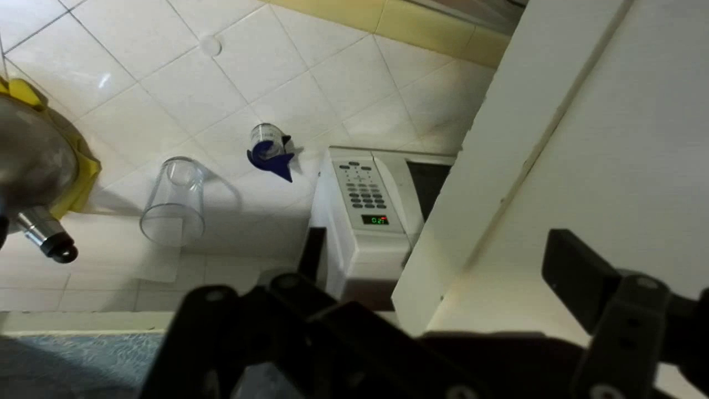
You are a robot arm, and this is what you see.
Give me the width of the small cylindrical container @ (268, 134), please. Give it in cm. Digits only.
7.1
How far away does the pale painted cupboard door @ (487, 183) sit from the point where this was shot (cm)? Digits only.
30.9
